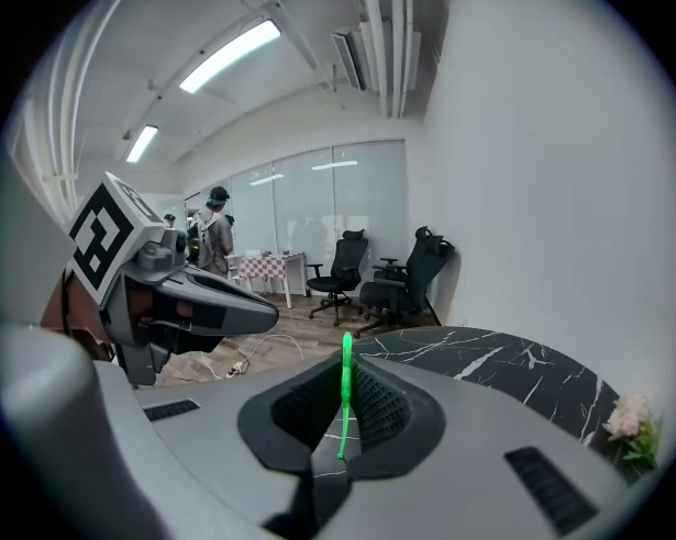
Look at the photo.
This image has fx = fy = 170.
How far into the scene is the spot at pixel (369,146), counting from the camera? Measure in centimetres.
Approx. 220 centimeters.

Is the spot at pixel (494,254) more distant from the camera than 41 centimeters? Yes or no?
Yes.

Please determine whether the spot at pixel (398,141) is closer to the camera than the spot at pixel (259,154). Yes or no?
Yes.

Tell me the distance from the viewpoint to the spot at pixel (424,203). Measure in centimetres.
Approx. 217 centimeters.

